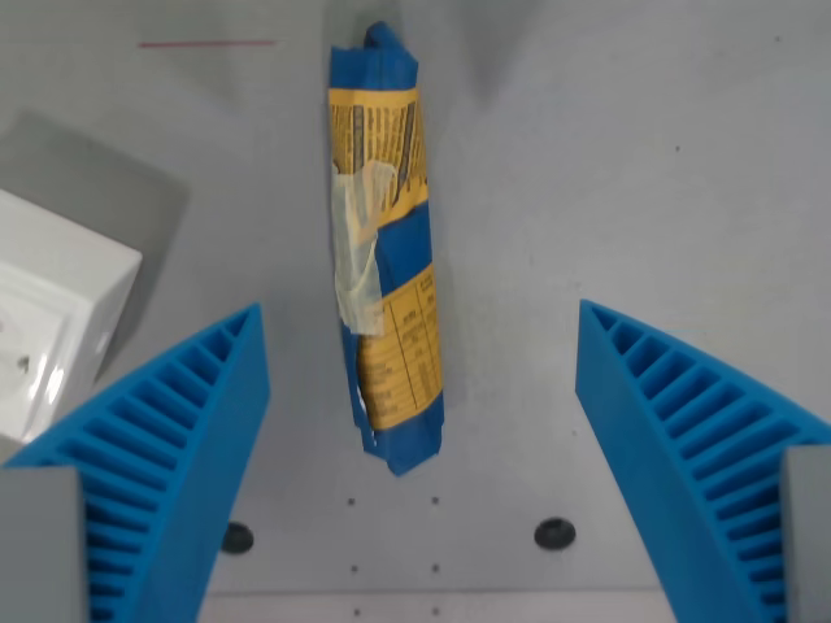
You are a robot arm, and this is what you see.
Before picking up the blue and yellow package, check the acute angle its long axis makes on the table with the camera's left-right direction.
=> 85°.
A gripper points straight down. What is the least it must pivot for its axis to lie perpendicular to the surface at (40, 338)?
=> 2°.
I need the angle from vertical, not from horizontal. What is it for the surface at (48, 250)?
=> 2°.
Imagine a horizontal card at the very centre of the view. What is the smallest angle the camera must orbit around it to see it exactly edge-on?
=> 67°.
